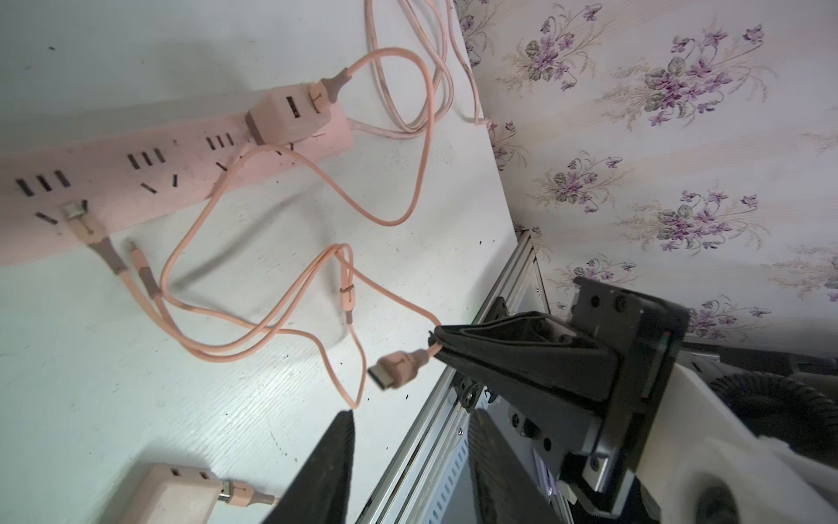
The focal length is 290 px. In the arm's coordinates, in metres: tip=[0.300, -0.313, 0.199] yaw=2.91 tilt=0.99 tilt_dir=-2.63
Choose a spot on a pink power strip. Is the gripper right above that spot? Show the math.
Pink power strip: at (141, 175)
Spot straight below the gripper: (227, 354)
Offset right in the picture ≈ -0.059 m
Offset up in the picture ≈ 0.103 m
Picture right, in the arm's axes = (cos(yaw), sin(yaw)) = (cos(2.91), sin(2.91)) = (-0.973, 0.230)
Picture up, in the arm's axes = (-sin(yaw), cos(yaw)) = (-0.230, -0.973)
Move = offset right * picture right + offset up * picture up = -0.059 * (-0.973, 0.230) + 0.103 * (-0.230, -0.973) = (0.034, -0.114) m
New position = tip + move = (0.300, -0.313) + (0.034, -0.114) = (0.334, -0.427) m
Distance to move = sqrt(0.034^2 + (-0.114)^2) = 0.119 m
Lined up (within 0.02 m)? 0.119 >= 0.02, so no
